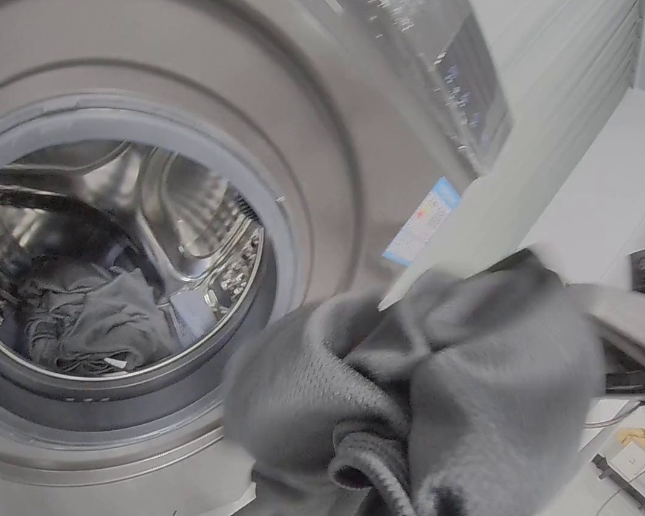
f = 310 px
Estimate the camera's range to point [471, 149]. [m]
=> Its depth is about 0.303 m.
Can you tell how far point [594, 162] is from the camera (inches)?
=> Roughly 72.7 in from the viewpoint.
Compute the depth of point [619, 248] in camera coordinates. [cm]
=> Roughly 163.7 cm from the viewpoint.
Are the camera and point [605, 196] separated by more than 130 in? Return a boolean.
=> False
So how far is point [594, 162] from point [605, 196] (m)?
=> The distance is about 0.309 m.
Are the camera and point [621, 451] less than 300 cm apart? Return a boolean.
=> True
